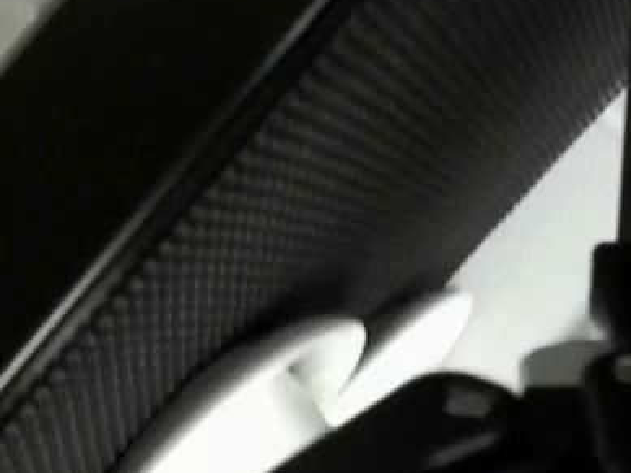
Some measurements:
Estimate how far from the lens pixel [339, 155] is. Measure in cm.
around 30.7 cm

Is pixel [98, 439] at a shallower depth than pixel [428, 447]? (Y/N)
N

Judging by depth only, is pixel [191, 62] nearer to the viewer than pixel [423, 246]? (Y/N)
Y

In this picture, how far from the camera is pixel [54, 290] (cm)?
around 25.7 cm

